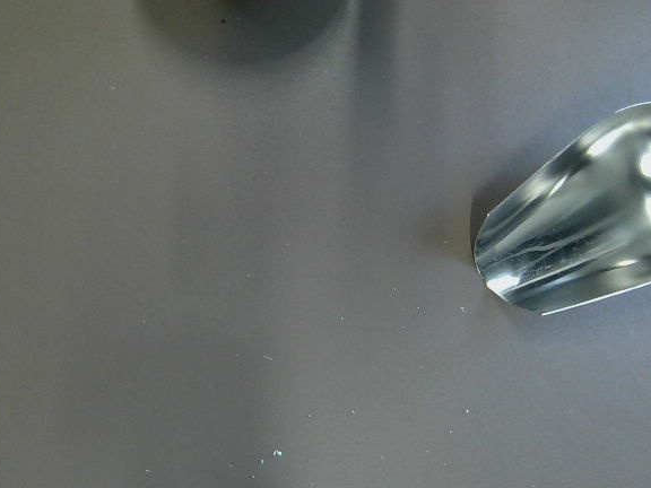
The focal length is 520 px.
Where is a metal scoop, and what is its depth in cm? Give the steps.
Position in the image: (581, 236)
Edge pixels: (562, 150), (606, 296)
Size in the image = √((606 − 562)² + (296 − 150)²) = 152 px
Actual size ≈ 9.0 cm
Depth = focal length × actual size ÷ size in the image = 520 × 9.0 ÷ 152 = 30.8 cm
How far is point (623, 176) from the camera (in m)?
0.304
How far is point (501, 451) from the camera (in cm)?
32.3
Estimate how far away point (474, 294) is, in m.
0.327
